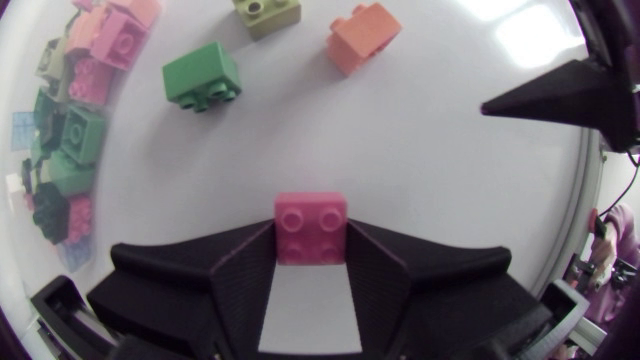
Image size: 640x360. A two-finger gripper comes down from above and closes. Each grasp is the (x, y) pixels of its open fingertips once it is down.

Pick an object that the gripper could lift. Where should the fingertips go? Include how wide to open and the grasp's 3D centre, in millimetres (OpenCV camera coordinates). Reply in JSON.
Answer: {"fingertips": [[191, 145], [227, 31]], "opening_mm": 68, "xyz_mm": [-56, -42, 109]}

